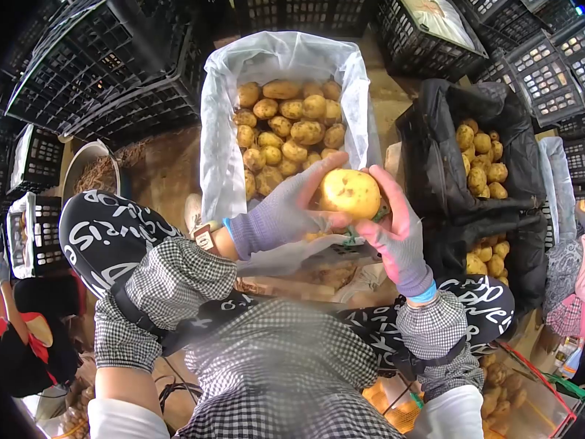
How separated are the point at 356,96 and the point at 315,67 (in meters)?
0.155

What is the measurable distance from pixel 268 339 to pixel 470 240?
0.470m

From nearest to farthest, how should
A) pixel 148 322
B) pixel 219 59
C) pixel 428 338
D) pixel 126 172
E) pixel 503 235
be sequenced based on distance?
pixel 148 322 → pixel 428 338 → pixel 219 59 → pixel 503 235 → pixel 126 172

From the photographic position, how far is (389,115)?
713mm

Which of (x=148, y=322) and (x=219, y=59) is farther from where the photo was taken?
(x=219, y=59)

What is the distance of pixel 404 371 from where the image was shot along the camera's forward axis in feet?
0.919

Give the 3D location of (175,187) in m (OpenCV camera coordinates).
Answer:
(-0.403, -0.109, 0.697)

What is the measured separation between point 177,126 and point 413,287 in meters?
0.799

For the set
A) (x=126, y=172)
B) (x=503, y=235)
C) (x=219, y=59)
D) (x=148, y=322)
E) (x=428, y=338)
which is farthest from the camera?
(x=126, y=172)

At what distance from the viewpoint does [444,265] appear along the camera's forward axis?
0.419m

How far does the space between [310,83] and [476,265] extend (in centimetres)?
73.2

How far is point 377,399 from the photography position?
20.54 inches

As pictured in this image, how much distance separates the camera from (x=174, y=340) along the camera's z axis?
0.833 ft

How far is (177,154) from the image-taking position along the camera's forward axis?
68.9 centimetres

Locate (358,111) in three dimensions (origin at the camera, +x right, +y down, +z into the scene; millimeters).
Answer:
(133, -226, 418)

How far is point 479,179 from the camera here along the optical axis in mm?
517

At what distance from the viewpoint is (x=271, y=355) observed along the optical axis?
307 mm

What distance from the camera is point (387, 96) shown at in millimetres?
732

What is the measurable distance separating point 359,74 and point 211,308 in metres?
0.551

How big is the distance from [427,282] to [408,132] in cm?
55.5

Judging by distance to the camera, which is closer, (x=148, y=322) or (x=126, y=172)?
(x=148, y=322)

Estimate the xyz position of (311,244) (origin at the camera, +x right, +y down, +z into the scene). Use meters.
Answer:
(0.035, 0.046, 0.418)
